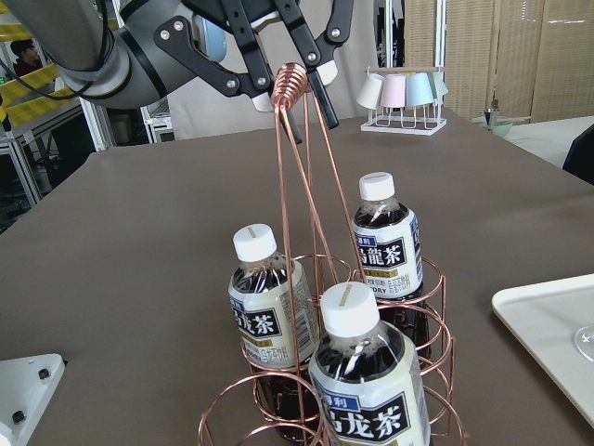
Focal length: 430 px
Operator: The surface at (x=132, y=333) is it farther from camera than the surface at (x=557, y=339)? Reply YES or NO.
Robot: YES
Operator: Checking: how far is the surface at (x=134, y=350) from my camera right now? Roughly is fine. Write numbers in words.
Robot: Five hundred forty-three millimetres
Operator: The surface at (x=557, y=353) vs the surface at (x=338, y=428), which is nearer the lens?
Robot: The surface at (x=338, y=428)
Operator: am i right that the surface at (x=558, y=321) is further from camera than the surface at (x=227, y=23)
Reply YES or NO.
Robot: YES
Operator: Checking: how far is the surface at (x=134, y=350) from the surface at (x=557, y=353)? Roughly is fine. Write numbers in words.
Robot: Four hundred ninety-five millimetres
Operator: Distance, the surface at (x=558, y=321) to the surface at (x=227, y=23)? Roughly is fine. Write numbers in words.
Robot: Four hundred eighty-eight millimetres
